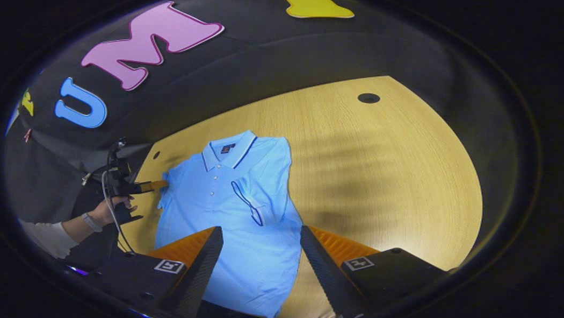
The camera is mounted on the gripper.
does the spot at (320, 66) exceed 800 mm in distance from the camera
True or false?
False
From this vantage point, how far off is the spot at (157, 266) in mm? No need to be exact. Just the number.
54
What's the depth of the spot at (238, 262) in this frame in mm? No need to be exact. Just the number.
270
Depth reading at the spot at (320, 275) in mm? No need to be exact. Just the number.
86
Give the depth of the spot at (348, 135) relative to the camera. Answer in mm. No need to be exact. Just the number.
356
